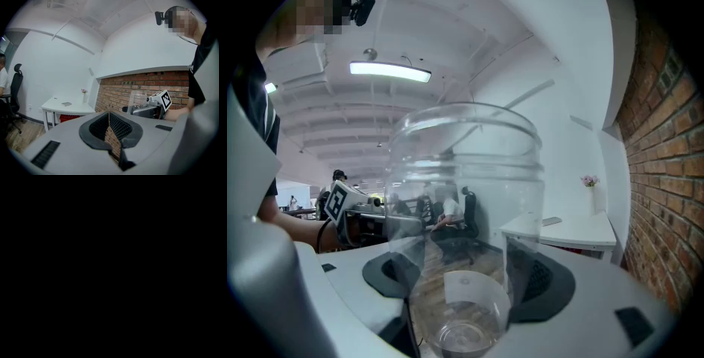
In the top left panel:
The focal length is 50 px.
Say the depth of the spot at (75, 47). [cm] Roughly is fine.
That's 98 centimetres.
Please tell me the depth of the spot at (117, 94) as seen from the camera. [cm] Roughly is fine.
Around 83 centimetres.
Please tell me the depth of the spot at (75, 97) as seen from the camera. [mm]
1101 millimetres or so.
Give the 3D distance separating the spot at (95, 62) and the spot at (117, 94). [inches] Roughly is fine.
Roughly 38 inches in a straight line.
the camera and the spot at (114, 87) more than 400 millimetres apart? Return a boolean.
true
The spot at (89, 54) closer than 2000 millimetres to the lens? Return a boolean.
true
